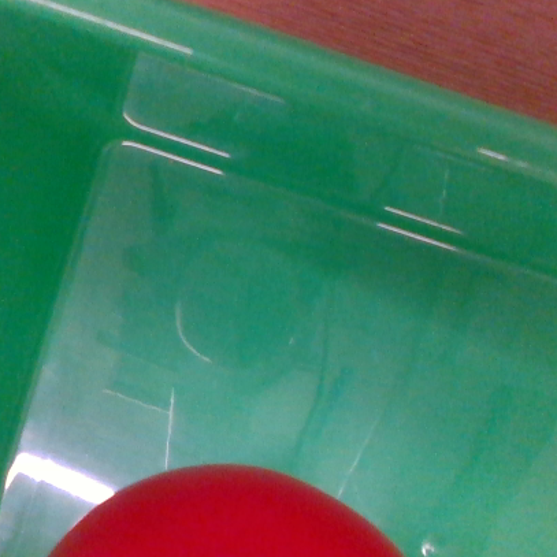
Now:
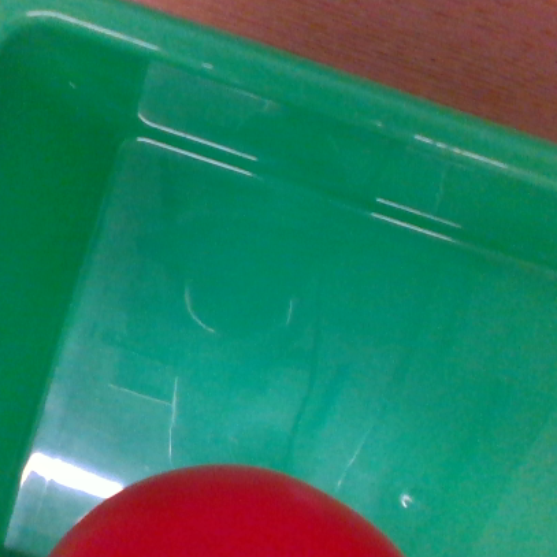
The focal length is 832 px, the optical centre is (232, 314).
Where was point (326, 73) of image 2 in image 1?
[349, 62]
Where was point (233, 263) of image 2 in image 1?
[232, 283]
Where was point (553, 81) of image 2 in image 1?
out of view
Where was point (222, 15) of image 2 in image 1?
[220, 2]
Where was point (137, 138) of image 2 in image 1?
[123, 143]
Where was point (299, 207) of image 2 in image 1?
[307, 220]
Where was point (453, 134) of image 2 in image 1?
[508, 139]
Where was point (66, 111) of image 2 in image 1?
[35, 111]
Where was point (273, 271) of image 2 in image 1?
[277, 292]
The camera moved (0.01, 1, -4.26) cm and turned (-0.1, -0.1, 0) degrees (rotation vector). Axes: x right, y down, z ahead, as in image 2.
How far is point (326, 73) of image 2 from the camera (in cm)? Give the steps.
In image 1: (349, 62)
Lens distortion: small
Without the rotation = (349, 62) rotated by (0.1, 0.1, 0) degrees = (351, 60)
Shift in x = 351 − 326 = 25 px
Pixels from centre = 351 − 232 = 119 px
Depth = (focal length × move right − pixels from centre × move ahead) ÷ shift = (832 × 0.01 − 119 × (-4.26)) ÷ 25 = (8.32 − (-506.94)) ÷ 25 = 515.26 ÷ 25 = 20.6 cm
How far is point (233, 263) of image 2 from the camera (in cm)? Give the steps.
In image 1: (232, 283)
Lens distortion: small
Without the rotation = (232, 283) rotated by (0.1, 0.1, 0) degrees = (233, 282)
Shift in y = 282 − 263 = 19 px
Pixels from centre = 282 − 314 = -32 px
Depth = (focal length × move down − pixels from centre × move ahead) ÷ shift = (832 × 1 − (-32) × (-4.26)) ÷ 19 = (832 − 136.32) ÷ 19 = 695.68 ÷ 19 = 36.6 cm
